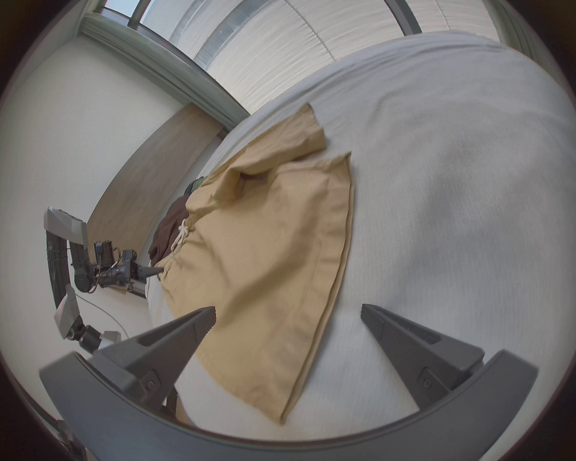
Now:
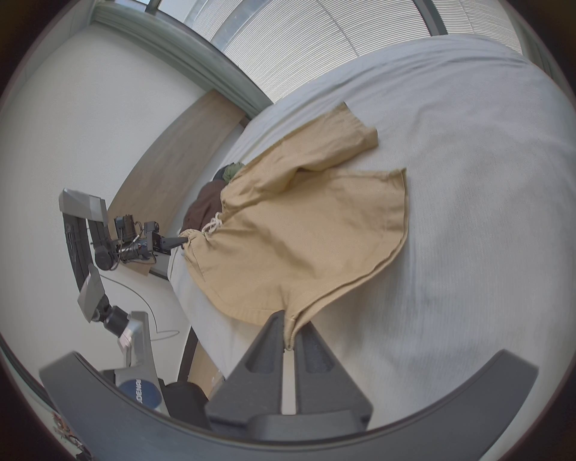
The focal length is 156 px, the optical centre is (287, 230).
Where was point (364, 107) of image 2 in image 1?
[324, 106]
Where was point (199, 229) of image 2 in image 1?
[168, 249]
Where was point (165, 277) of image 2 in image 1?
[142, 296]
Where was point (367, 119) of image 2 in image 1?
[325, 117]
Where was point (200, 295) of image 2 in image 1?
[163, 317]
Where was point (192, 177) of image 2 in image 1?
[168, 192]
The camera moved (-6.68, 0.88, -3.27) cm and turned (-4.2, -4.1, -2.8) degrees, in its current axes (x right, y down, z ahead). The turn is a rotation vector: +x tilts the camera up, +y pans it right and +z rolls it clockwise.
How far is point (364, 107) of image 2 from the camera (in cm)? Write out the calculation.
Match in image 1: (324, 106)
Lens distortion: too large to triangulate
Estimated depth ≈ 27.2 cm
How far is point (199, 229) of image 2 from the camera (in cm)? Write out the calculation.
Match in image 1: (168, 249)
Lens distortion: too large to triangulate
Estimated depth ≈ 51.6 cm
